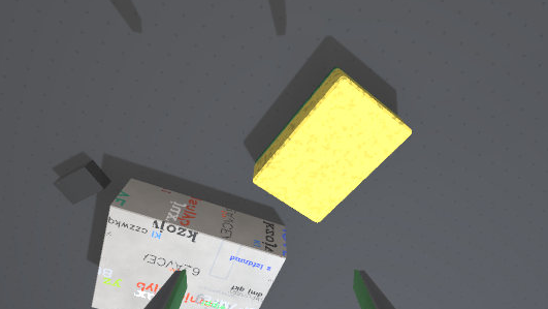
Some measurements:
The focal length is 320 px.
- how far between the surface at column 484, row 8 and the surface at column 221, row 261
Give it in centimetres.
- 29 cm
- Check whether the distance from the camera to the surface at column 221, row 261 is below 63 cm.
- yep
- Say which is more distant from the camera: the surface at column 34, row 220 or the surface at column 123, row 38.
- the surface at column 34, row 220
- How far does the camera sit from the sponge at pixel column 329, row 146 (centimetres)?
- 24 cm
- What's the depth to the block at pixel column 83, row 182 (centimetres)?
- 29 cm
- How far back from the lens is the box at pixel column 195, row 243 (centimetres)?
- 28 cm
